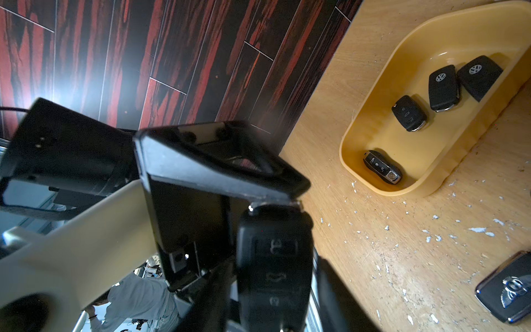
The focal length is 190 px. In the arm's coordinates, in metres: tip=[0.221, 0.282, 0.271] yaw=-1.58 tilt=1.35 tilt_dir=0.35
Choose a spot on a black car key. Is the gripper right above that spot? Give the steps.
Black car key: pixel (272, 258)
Where the gripper would land: (269, 270)
Error right in the picture ≈ 0.014 m
Error up in the picture ≈ 0.001 m
Picture right, in the arm's axes = (cos(yaw), sin(yaw)) = (cos(-1.58), sin(-1.58)) = (-0.009, -1.000)
Picture up, in the arm's axes = (-sin(yaw), cos(yaw)) = (1.000, -0.009)
Move = error right · picture right + error up · picture up = 0.014 · (-0.009, -1.000) + 0.001 · (1.000, -0.009) = (0.001, -0.014) m
Target = tip + move = (0.221, 0.282) + (0.001, -0.014) = (0.222, 0.268) m
Distance to move = √(0.001² + (-0.014)²) = 0.014 m
Lined up (within 0.02 m)? 0.014 < 0.02, so yes
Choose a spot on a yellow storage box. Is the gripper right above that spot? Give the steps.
Yellow storage box: pixel (347, 138)
Where the gripper would land: (269, 270)
Error right in the picture ≈ -0.040 m, after correcting for the viewing angle (in raw pixels, the point is right of the landing spot)
Error up in the picture ≈ 0.245 m
Picture right, in the arm's axes = (cos(yaw), sin(yaw)) = (cos(-1.58), sin(-1.58)) = (-0.009, -1.000)
Picture up, in the arm's axes = (-sin(yaw), cos(yaw)) = (1.000, -0.009)
Move = error right · picture right + error up · picture up = -0.040 · (-0.009, -1.000) + 0.245 · (1.000, -0.009) = (0.245, 0.038) m
Target = tip + move = (0.221, 0.282) + (0.245, 0.038) = (0.466, 0.320) m
Distance to move = √(0.245² + 0.038²) = 0.248 m
Lined up (within 0.02 m)? 0.248 ≥ 0.02, so no
